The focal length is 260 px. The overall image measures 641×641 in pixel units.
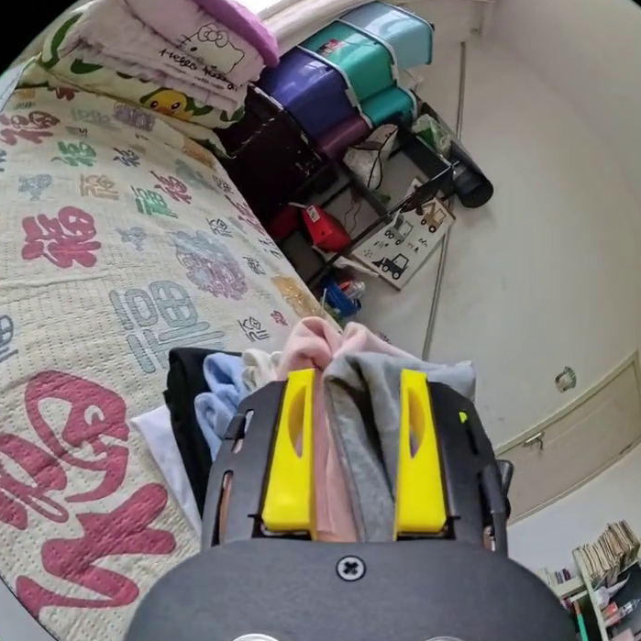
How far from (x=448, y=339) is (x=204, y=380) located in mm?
2203

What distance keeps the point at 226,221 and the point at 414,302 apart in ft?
5.65

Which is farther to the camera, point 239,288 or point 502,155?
point 502,155

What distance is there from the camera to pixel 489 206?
174.8cm

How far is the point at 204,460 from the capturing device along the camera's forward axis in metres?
0.22

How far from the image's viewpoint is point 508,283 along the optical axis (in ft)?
5.93

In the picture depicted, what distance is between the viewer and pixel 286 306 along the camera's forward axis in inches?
29.59

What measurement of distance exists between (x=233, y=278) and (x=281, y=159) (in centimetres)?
130.5

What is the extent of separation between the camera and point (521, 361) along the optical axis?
1.86m

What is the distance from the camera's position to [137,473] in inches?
8.27

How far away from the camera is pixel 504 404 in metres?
1.98

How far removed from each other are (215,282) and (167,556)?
1.647 feet

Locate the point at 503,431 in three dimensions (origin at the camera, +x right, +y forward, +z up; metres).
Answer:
(1.854, 2.008, -1.074)

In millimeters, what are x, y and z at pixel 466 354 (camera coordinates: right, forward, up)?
(1293, 2042, -270)

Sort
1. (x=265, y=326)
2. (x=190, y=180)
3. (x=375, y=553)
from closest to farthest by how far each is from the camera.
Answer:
(x=375, y=553)
(x=265, y=326)
(x=190, y=180)

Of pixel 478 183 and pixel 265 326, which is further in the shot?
pixel 478 183

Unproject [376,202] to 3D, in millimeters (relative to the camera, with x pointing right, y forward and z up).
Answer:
(369, 1721, 847)

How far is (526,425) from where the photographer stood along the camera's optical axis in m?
1.91

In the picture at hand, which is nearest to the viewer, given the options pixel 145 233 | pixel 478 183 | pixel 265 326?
pixel 145 233

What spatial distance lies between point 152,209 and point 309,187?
5.178ft

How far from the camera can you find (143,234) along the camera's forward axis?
0.45 m

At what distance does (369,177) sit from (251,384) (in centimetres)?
181.6

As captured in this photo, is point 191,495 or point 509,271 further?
point 509,271
